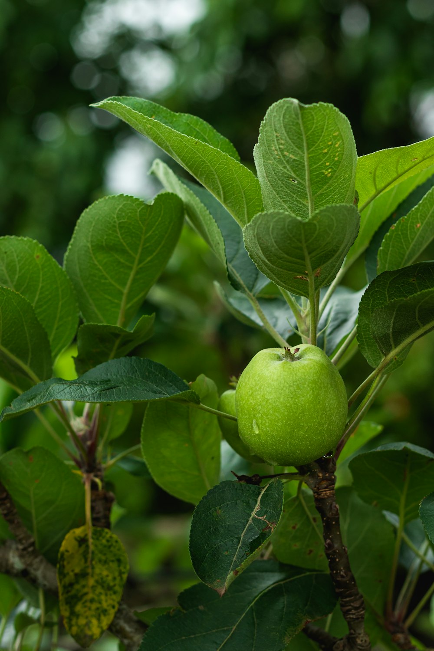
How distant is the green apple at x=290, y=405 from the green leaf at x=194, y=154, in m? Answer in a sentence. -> The segment joining the green leaf at x=194, y=154 and the green apple at x=290, y=405 has a length of 0.136 m.
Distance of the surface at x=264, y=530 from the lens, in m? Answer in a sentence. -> The surface at x=264, y=530 lies at roughly 0.436 m from the camera.
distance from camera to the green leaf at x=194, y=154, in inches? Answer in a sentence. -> The camera is separated from the green leaf at x=194, y=154 by 18.0 in.
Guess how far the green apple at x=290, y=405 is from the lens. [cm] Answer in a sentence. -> The green apple at x=290, y=405 appears at a camera distance of 42.1 cm.
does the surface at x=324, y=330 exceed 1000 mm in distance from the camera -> No.
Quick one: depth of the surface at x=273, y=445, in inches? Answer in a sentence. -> The camera is separated from the surface at x=273, y=445 by 16.8 in.
